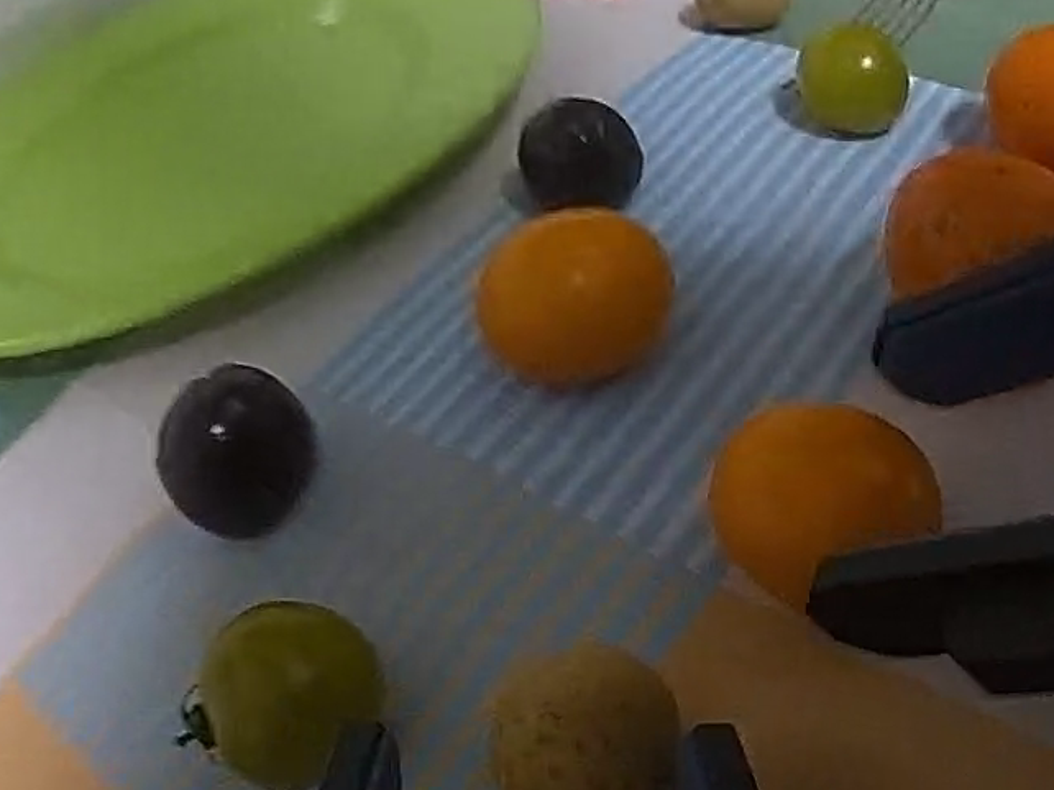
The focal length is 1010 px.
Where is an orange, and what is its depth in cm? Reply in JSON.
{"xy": [806, 482], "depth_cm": 13.5}
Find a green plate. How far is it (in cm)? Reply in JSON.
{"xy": [214, 133], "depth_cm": 28.1}
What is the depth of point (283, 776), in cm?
13.7
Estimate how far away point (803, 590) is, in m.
0.14
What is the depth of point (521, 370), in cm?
18.0
